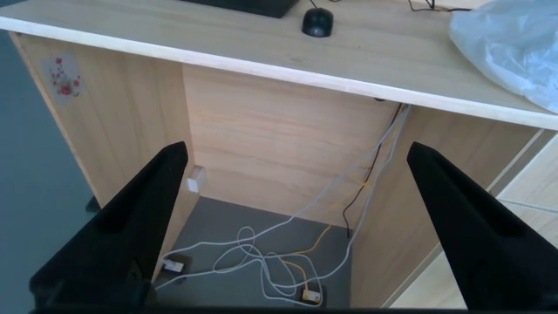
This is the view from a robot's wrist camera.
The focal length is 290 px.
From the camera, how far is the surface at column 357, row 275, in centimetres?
Around 116.6 centimetres.
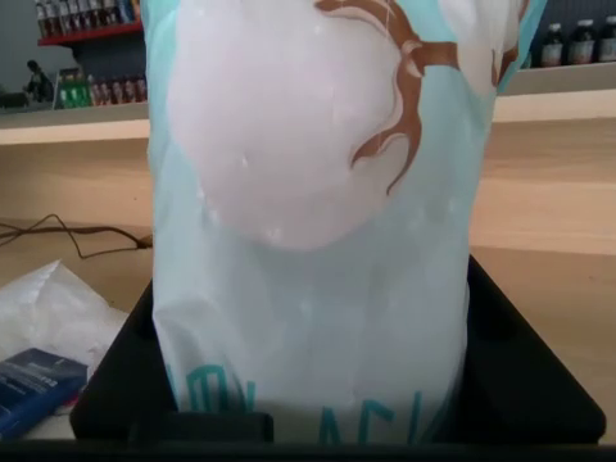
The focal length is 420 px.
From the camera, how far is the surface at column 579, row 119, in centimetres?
Around 36.4 centimetres.
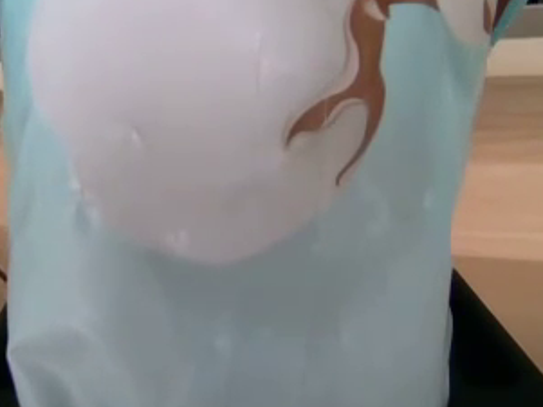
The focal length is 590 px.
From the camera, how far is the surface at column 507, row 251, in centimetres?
Around 44.1 centimetres.
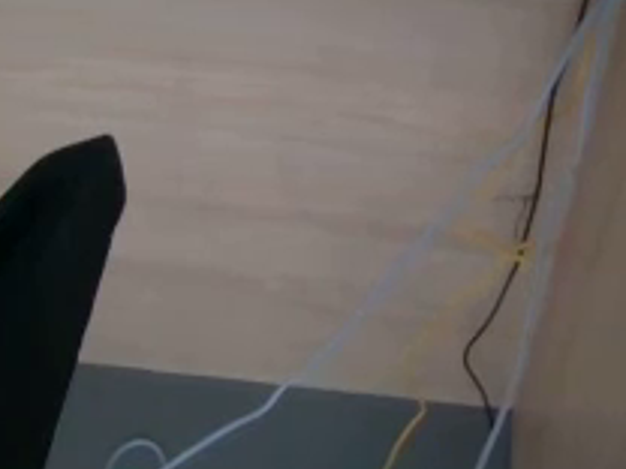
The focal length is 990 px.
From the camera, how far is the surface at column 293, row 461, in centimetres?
Around 134.9 centimetres.
